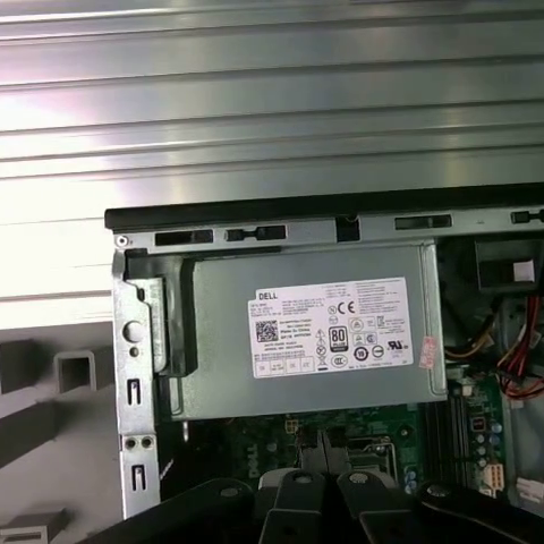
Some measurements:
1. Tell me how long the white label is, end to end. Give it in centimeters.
Around 7.7 centimetres, longest side.
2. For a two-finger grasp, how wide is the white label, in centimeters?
Close to 4.2 centimetres.
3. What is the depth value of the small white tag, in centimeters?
Close to 22.3 centimetres.
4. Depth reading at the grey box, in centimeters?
It's about 21.3 centimetres away.
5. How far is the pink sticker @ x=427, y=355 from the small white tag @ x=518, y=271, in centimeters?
approx 6.3 centimetres
